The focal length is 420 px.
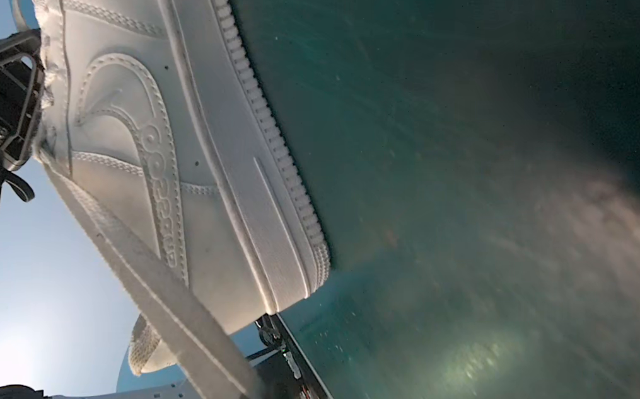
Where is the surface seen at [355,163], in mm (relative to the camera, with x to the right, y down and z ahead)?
(11, -12, 144)

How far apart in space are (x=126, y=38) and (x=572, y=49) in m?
0.15

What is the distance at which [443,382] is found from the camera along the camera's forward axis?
16.6 centimetres

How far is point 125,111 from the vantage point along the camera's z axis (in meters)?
0.16

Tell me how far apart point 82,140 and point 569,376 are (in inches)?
6.73

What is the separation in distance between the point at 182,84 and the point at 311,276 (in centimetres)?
10.1

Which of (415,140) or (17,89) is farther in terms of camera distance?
(17,89)

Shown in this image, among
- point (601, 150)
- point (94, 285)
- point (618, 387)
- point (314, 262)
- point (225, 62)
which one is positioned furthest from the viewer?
point (94, 285)

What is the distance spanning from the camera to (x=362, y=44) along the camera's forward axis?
0.350 feet

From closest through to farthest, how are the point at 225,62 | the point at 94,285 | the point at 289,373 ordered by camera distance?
1. the point at 225,62
2. the point at 289,373
3. the point at 94,285

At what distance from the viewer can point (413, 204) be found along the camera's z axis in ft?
0.41

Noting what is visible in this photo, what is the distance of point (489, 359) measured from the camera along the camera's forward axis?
0.13m

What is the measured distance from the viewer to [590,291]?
0.275 ft

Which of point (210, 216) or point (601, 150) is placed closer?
point (601, 150)

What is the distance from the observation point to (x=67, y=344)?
78.5 cm

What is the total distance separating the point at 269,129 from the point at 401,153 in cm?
8.8

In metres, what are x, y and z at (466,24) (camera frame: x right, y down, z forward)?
(0.025, -0.029, 0.077)

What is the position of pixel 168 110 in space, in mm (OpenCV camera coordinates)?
(-63, -35, 167)

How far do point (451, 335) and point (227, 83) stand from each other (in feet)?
0.41

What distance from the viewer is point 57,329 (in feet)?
2.54

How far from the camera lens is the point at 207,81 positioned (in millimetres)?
173

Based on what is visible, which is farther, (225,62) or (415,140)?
(225,62)

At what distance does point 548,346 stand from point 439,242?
0.03 meters
